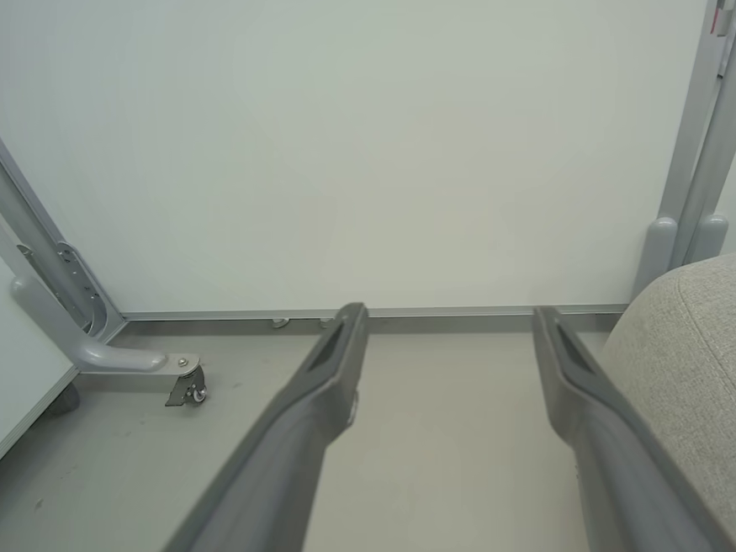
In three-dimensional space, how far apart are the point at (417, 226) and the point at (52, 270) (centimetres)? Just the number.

62.6

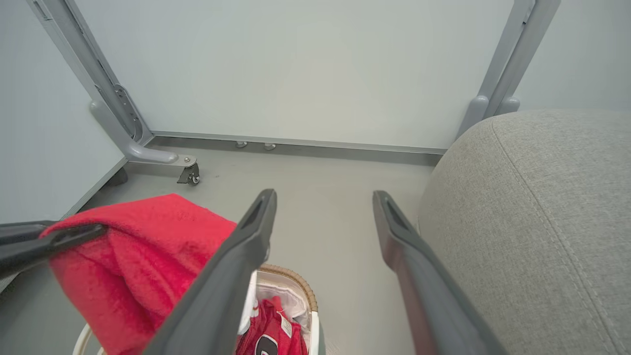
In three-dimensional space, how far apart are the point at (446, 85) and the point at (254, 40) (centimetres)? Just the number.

44.9

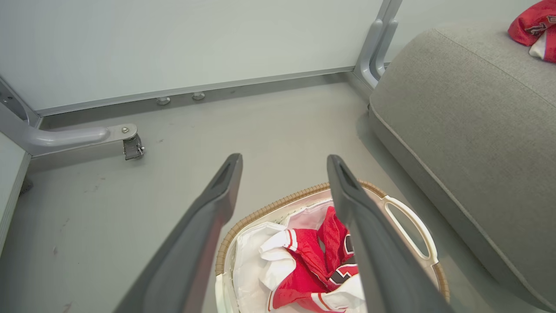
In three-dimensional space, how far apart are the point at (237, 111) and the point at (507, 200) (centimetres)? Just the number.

63.4

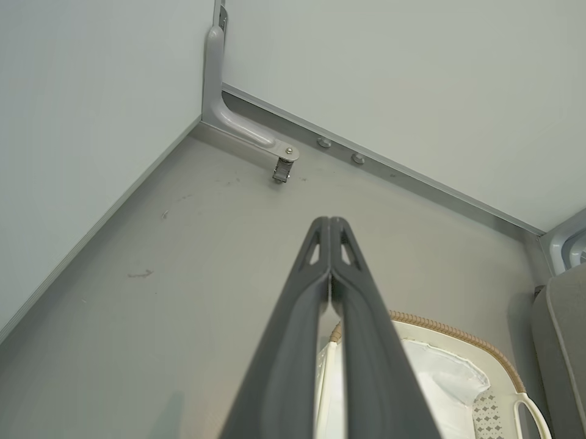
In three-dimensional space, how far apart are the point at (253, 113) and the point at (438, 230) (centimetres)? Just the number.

56.5

